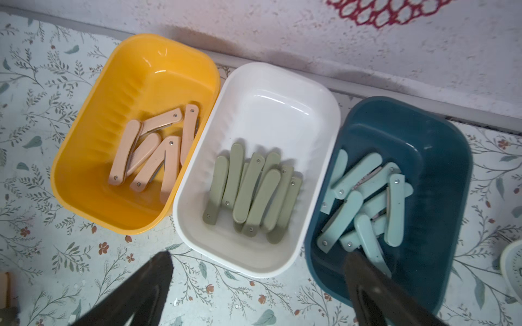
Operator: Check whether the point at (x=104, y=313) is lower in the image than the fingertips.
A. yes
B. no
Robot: A. yes
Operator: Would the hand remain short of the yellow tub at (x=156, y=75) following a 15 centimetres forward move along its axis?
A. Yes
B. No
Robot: A. Yes
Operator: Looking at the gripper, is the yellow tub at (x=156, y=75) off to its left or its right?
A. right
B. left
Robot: B. left
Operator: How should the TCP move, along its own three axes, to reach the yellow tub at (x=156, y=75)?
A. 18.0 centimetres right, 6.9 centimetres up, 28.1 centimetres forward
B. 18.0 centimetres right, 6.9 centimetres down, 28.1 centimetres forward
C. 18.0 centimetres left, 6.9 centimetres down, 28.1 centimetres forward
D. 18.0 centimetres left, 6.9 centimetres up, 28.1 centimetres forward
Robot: D. 18.0 centimetres left, 6.9 centimetres up, 28.1 centimetres forward
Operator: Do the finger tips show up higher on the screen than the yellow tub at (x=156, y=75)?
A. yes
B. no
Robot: B. no
